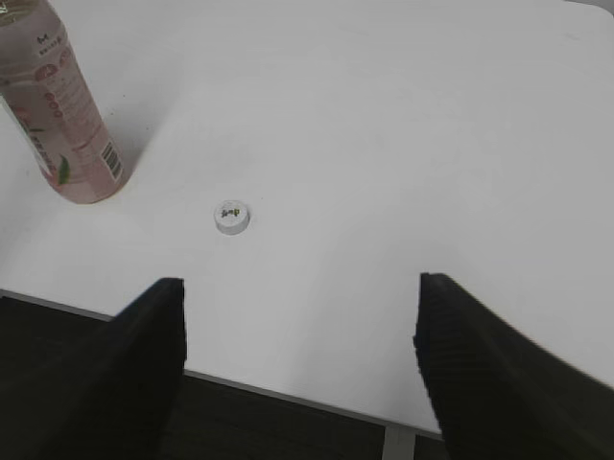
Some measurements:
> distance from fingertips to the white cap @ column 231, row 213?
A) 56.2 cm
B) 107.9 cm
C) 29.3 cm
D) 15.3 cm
C
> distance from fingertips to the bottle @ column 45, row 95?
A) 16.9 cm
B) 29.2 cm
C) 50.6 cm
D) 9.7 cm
B
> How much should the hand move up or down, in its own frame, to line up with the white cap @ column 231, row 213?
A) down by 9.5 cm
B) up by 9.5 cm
A
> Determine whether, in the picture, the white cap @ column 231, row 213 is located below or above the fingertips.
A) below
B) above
B
